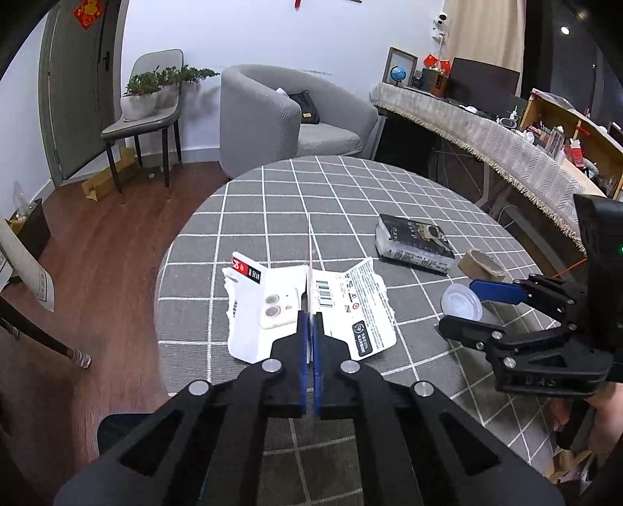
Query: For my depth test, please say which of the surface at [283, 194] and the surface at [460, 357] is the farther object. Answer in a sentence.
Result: The surface at [283, 194] is deeper.
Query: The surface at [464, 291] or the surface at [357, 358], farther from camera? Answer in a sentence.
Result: The surface at [464, 291] lies farther out.
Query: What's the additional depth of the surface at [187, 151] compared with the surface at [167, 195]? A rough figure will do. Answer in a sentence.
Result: The surface at [187, 151] sits 24 centimetres further back.
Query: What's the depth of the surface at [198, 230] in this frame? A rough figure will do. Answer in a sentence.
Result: The surface at [198, 230] sits about 19 centimetres away.
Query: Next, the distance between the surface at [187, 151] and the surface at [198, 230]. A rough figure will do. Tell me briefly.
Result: About 152 centimetres.
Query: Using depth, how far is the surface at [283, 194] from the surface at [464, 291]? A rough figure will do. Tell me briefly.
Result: Just about 21 centimetres.
